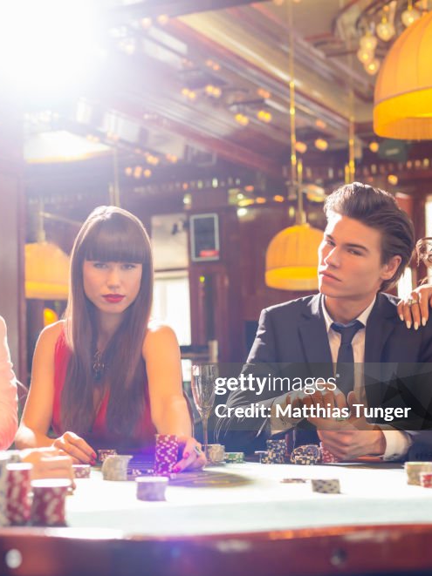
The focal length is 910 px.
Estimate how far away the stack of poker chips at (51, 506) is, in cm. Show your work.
Endpoints: (50, 478), (50, 527)
Physical size ≈ 6.6 cm
Size in pixels = 527 - 478 = 49 px
Distance = focal length · physical size / size in pixels = 910 · 6.6 / 49 = 122.6 cm
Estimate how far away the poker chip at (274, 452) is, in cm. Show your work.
Endpoints: (261, 453), (289, 453)
Physical size ≈ 6.8 cm
Size in pixels = 289 - 261 = 28 px
Distance = focal length · physical size / size in pixels = 910 · 6.8 / 28 = 221.0 cm
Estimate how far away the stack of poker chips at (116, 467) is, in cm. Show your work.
Endpoints: (101, 467), (129, 467)
Physical size ≈ 5.5 cm
Size in pixels = 129 - 101 = 28 px
Distance = focal length · physical size / size in pixels = 910 · 5.5 / 28 = 178.8 cm
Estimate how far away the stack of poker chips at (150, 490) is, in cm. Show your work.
Endpoints: (136, 486), (168, 486)
Physical size ≈ 5.2 cm
Size in pixels = 168 - 136 = 32 px
Distance = focal length · physical size / size in pixels = 910 · 5.2 / 32 = 147.9 cm
